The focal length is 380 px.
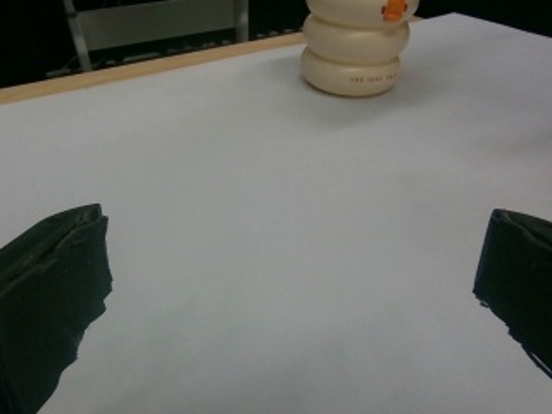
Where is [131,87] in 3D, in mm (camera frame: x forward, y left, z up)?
(379, 149, 124)

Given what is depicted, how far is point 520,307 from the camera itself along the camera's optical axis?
0.080 m

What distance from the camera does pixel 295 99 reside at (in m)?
0.370

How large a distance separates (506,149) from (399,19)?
0.142 m

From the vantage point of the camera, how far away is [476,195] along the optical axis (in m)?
0.266

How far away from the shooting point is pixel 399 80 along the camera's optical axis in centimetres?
41.6

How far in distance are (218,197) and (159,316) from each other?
9.5 cm

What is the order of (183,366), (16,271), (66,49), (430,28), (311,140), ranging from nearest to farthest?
(16,271)
(183,366)
(311,140)
(430,28)
(66,49)

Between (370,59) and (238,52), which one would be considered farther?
(238,52)

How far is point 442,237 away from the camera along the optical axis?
0.768 feet

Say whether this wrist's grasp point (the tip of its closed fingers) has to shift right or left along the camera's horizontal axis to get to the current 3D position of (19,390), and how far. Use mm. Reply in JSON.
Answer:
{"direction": "left", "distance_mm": 45}

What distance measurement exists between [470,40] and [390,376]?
522 mm

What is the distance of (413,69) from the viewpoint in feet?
1.443

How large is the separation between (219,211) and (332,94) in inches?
8.07

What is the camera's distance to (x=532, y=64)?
1.523 feet

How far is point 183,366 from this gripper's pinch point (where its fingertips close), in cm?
9.2

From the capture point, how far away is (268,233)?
0.228 m

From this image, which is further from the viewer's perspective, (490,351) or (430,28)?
(430,28)

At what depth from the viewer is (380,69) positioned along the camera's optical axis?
1.181 ft

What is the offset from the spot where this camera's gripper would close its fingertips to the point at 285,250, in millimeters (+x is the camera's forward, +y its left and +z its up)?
(105, -1, -18)

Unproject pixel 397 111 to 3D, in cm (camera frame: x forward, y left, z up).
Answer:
(35.9, -11.4, 9.0)

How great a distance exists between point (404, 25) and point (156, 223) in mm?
288

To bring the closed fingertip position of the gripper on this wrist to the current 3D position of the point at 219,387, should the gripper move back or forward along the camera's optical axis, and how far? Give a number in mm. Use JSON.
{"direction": "forward", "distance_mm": 44}

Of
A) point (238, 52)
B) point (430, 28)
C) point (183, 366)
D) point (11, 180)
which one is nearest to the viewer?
point (183, 366)

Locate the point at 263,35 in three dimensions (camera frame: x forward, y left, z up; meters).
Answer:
(2.363, 0.085, 1.086)

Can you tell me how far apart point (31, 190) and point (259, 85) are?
238 mm

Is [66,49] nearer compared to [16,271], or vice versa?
[16,271]
